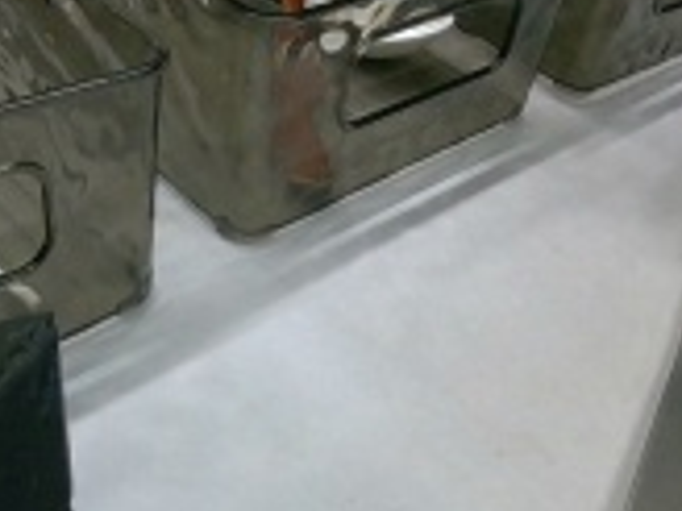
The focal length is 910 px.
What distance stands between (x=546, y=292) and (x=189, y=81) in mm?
128

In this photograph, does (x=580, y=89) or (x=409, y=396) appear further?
(x=580, y=89)

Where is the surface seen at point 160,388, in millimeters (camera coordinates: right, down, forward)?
(-47, 35, 233)

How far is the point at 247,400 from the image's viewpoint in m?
0.23

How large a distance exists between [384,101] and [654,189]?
0.351ft

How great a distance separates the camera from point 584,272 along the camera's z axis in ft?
0.98

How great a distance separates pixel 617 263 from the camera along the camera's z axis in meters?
0.30

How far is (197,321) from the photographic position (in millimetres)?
253

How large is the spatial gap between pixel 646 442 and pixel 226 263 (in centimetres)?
13.1

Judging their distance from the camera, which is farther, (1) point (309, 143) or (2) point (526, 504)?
(1) point (309, 143)

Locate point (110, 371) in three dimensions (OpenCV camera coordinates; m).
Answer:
(-0.060, 0.031, 0.234)

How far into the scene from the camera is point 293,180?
0.28m

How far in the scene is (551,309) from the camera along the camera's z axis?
11.06 inches

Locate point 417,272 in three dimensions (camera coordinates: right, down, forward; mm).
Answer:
(24, 6, 285)

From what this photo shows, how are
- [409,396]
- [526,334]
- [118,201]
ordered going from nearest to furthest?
[118,201]
[409,396]
[526,334]

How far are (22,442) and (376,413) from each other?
16.1 cm

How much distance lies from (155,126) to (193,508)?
9.1cm

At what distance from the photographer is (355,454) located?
22.7 centimetres

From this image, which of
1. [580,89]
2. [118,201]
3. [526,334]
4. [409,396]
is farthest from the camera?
[580,89]

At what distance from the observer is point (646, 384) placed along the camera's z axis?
0.26m

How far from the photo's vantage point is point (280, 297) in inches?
10.48

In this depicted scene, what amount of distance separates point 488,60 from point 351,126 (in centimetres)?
8.2

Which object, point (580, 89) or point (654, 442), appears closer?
point (654, 442)
